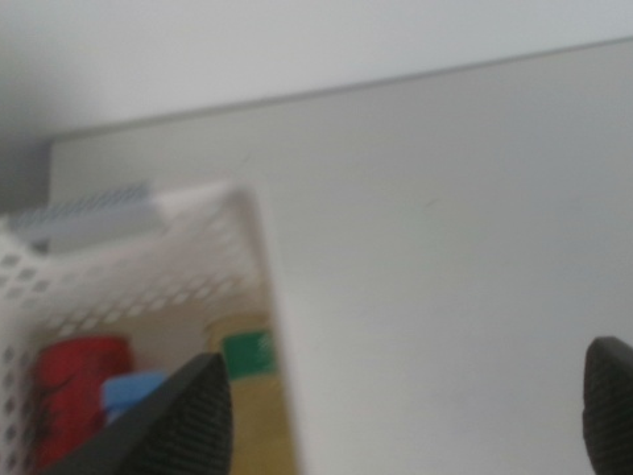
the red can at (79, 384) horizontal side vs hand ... left
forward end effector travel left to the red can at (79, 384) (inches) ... 8.5
